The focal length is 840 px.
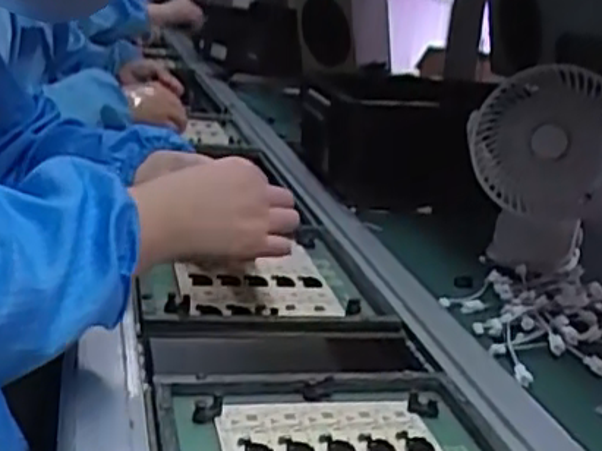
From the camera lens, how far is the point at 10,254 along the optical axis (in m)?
0.426

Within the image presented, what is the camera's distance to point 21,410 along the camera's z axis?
2.370ft

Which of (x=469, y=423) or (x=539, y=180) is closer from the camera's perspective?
(x=469, y=423)

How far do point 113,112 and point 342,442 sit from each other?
63.2 cm

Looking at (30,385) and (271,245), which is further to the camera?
(30,385)

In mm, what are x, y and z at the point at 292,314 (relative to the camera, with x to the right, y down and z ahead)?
(-7, 70, 665)

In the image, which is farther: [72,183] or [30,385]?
[30,385]

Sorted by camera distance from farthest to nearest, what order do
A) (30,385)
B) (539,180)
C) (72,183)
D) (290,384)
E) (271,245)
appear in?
(539,180) > (30,385) > (271,245) > (290,384) > (72,183)

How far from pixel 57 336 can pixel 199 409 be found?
0.323ft

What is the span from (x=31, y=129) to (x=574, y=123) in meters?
0.530

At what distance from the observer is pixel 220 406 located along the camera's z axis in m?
0.514

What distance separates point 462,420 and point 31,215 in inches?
11.29

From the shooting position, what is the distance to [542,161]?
76.5 cm

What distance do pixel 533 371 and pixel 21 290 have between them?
368 millimetres

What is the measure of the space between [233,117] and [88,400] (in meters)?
0.911

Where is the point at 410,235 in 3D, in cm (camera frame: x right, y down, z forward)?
(13.1, 1.1, 100.8)

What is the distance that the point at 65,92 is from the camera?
1.074 meters

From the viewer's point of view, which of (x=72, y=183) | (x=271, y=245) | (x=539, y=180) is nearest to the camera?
(x=72, y=183)

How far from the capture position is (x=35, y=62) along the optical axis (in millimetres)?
1108

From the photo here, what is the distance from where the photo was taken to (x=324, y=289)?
0.711 meters

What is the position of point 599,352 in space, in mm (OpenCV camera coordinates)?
(224, 95, 632)

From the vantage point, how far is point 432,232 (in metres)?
1.016

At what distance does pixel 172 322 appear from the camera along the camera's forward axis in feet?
2.018
